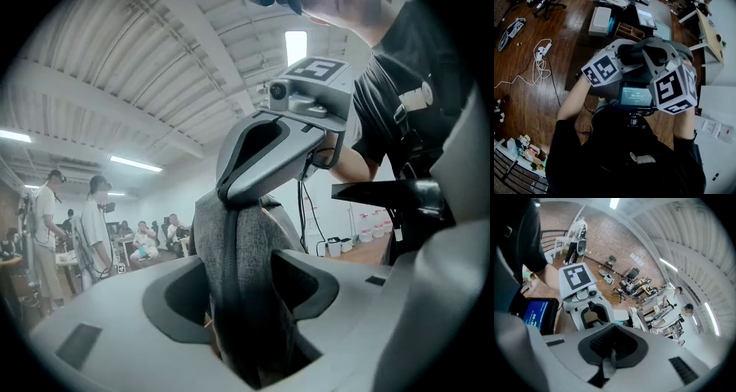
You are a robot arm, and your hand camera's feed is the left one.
If you measured straight from the spot at pixel (x=169, y=131) to the spot at pixel (x=154, y=130) with a ruler, what would you get (feet)? Number only. 1.0
How far away does the spot at pixel (x=175, y=165) sit from the point where this was shot (feet)? Number only. 10.1
When you look at this picture and think about how far things are from the camera, which would you say is nearer, the spot at pixel (x=169, y=131) or the spot at pixel (x=164, y=149)? spot at pixel (x=169, y=131)
